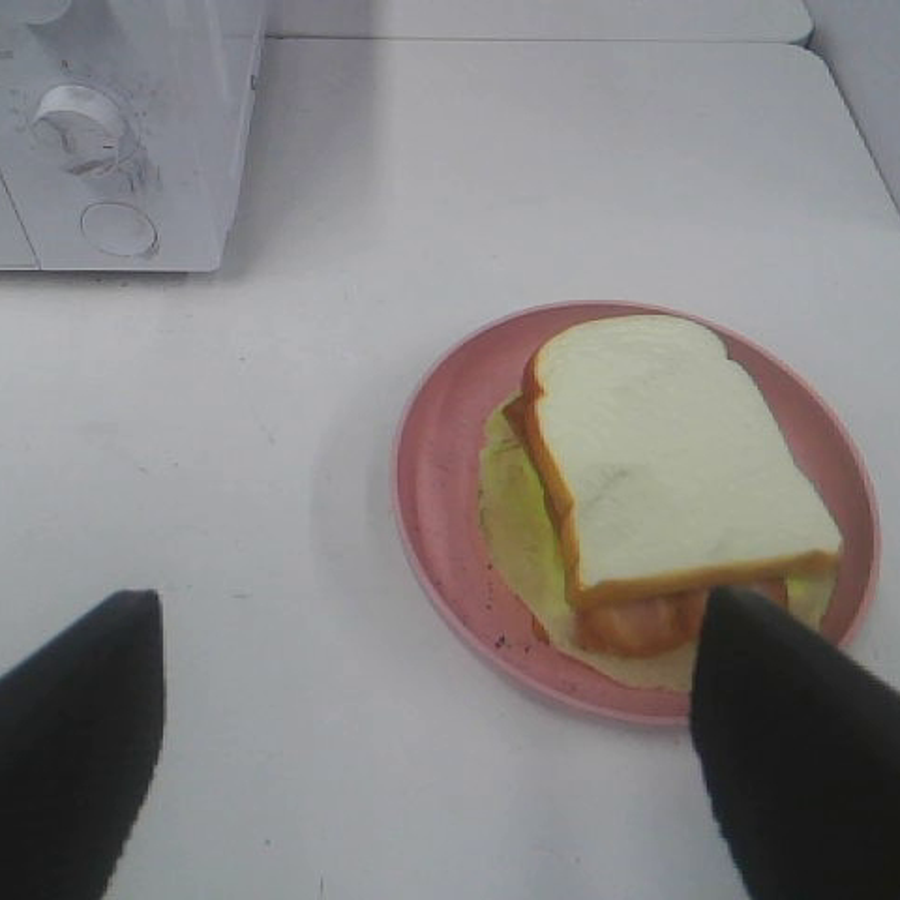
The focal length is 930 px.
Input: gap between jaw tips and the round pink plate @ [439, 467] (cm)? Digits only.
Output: 31.1
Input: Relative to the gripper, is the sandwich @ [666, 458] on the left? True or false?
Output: False.
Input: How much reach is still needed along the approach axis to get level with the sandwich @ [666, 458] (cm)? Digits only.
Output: 25.0
